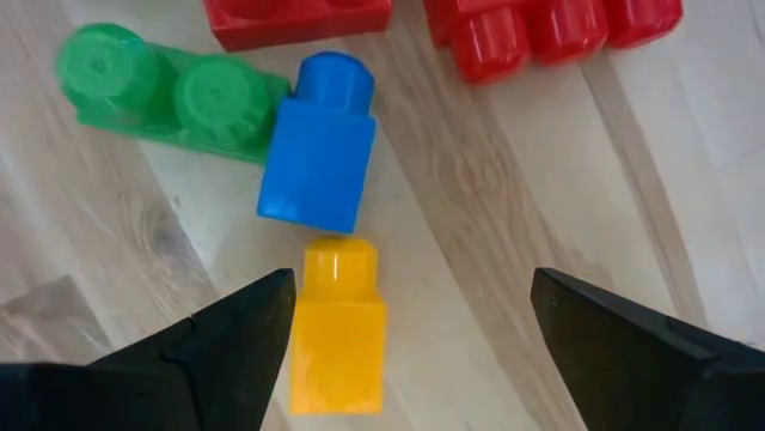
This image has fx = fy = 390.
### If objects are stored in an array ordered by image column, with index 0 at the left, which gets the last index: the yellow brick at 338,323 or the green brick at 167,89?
the yellow brick

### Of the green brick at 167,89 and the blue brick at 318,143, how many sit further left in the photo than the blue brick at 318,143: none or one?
one

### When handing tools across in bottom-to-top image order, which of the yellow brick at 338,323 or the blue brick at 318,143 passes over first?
the yellow brick

